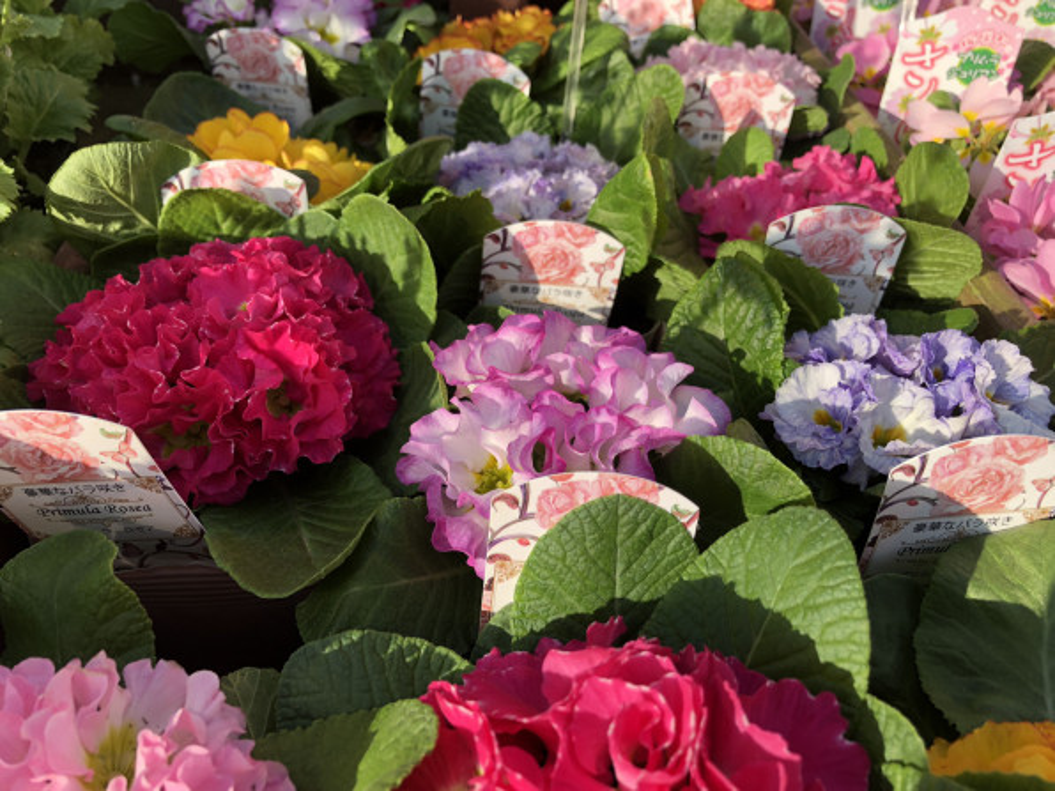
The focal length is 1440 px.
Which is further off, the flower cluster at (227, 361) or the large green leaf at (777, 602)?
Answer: flower cluster
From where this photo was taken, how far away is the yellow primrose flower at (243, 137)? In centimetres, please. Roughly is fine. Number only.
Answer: 61
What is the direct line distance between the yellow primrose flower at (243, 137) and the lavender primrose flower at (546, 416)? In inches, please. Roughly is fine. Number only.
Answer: 9
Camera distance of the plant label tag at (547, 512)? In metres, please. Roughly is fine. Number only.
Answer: 0.43
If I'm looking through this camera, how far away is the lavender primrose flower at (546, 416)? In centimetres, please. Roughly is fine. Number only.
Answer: 45
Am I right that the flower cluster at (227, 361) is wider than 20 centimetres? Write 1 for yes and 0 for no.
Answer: 0
